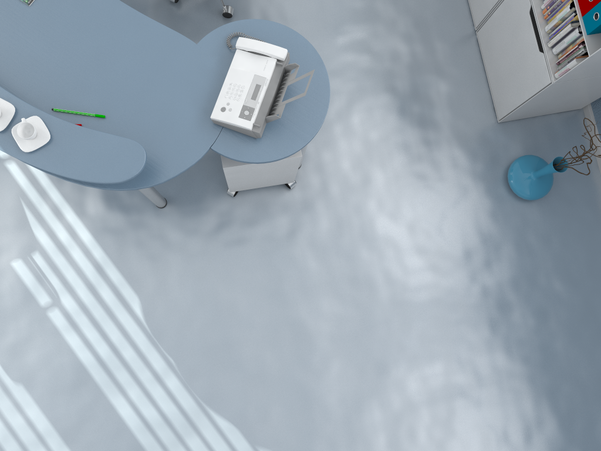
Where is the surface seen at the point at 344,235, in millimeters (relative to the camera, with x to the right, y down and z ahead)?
(241, 57, 2874)

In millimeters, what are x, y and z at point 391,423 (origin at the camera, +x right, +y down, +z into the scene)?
(481, 1050, 2760)

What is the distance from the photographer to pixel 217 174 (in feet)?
9.40

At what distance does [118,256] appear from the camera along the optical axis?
276 centimetres

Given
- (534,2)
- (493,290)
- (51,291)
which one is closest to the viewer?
(534,2)

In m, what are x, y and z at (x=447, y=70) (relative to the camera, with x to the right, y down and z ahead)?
(0.86, -0.91, 3.05)

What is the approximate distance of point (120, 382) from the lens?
2.68 m

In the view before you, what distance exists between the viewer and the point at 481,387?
282 cm

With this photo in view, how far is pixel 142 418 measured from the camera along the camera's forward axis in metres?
2.66

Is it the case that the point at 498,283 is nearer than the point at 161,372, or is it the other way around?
the point at 161,372

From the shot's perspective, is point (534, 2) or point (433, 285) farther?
point (433, 285)

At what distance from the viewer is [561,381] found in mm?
2862

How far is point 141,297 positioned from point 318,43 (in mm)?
1737

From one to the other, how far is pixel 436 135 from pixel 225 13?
1.39m

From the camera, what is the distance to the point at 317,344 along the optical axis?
2784 millimetres

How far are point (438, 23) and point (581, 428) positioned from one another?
243 centimetres

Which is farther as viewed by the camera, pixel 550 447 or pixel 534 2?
pixel 550 447

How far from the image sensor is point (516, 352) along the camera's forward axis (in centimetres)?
286

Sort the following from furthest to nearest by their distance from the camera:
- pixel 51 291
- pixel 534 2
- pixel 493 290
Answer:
pixel 493 290, pixel 51 291, pixel 534 2

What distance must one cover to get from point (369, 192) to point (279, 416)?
51.1 inches

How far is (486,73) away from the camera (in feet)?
10.0

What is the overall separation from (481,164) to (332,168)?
0.87 m

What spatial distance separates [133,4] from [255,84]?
4.46 ft
